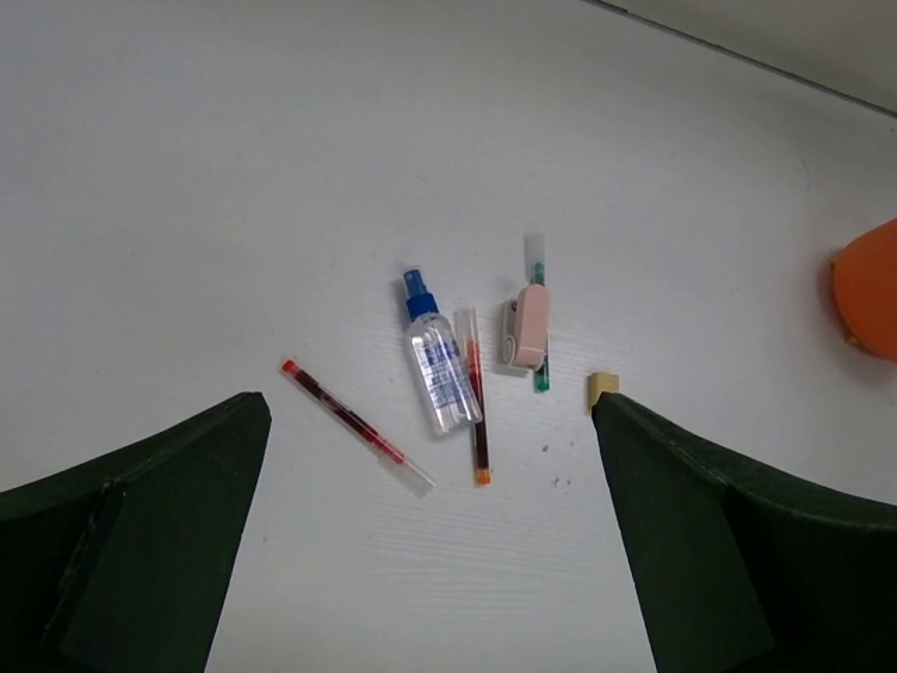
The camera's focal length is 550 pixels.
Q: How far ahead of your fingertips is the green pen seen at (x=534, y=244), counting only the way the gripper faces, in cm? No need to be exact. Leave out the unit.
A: 30
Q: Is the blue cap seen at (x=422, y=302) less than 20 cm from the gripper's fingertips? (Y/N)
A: N
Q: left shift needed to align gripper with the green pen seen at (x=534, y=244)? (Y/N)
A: N
